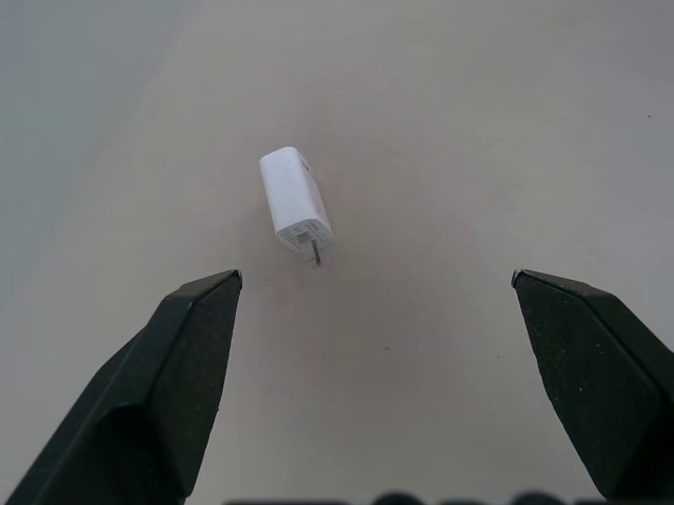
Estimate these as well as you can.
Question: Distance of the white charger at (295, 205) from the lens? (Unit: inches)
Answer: Around 7.1 in.

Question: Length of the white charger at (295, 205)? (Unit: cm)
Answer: Roughly 5.4 cm at its longest.

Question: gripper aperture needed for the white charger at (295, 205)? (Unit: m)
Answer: Close to 0.025 m.

